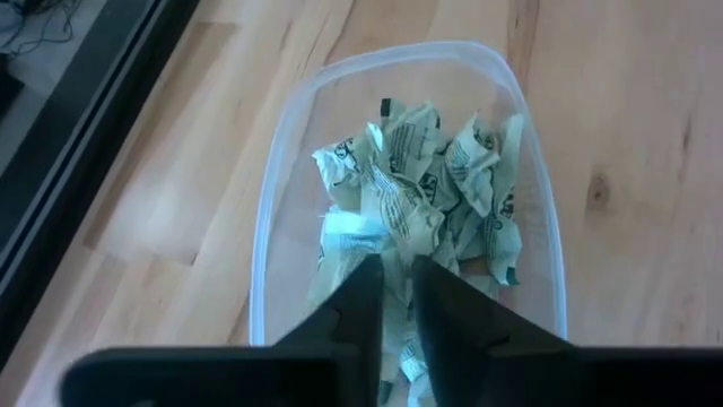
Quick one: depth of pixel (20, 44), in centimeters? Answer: About 208.0 cm
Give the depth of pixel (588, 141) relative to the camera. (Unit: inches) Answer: About 6.1 in
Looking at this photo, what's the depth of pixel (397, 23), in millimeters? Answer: About 209 mm
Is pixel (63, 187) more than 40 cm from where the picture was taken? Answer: No
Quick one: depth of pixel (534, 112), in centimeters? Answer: About 16.7 cm
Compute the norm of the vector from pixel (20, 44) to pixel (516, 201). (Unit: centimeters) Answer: About 294.8 cm
